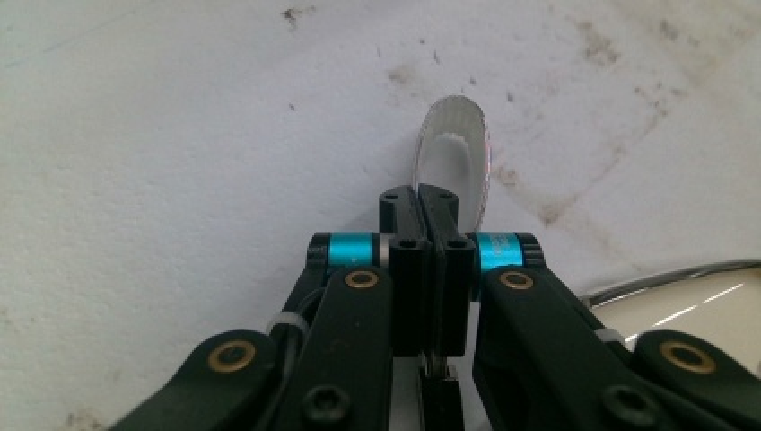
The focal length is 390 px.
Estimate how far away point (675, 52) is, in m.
0.14
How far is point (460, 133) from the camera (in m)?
0.12
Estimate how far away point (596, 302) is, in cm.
10.9
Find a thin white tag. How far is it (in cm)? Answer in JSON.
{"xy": [458, 162], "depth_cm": 11.5}
